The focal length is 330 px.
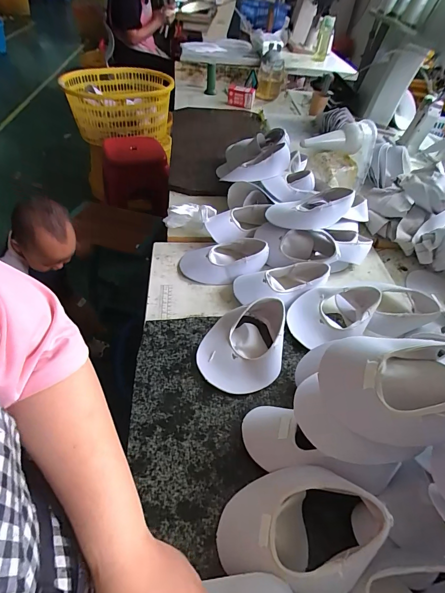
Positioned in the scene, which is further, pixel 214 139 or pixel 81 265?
pixel 81 265

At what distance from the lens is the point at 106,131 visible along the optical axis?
1.61m

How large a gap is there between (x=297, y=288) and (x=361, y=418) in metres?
0.32

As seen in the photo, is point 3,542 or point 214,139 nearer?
point 3,542

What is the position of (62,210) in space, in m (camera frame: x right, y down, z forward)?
(-0.407, -0.219, 0.843)

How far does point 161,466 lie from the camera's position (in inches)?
17.30

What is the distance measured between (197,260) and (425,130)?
3.064ft

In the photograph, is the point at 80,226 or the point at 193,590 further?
the point at 80,226

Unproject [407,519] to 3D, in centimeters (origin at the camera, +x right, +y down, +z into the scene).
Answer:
(20.6, 24.8, 36.9)

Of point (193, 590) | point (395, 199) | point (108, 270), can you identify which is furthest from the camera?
point (108, 270)

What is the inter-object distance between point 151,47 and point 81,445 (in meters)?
2.39

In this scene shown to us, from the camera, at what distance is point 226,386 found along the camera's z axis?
0.52 meters

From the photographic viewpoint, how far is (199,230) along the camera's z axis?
790mm

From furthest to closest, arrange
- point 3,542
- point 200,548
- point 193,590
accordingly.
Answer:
1. point 200,548
2. point 193,590
3. point 3,542

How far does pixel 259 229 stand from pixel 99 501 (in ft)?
2.00

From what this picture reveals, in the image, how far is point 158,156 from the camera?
5.056 ft

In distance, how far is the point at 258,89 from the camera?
131.2 centimetres

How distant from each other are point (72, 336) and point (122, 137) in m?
1.54

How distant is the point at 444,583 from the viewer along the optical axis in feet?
1.17

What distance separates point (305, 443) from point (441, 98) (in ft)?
3.79

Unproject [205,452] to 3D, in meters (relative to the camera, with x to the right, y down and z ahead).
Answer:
(-0.023, 0.214, 0.456)

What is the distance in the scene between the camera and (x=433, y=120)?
3.536ft

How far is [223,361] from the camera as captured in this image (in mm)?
545
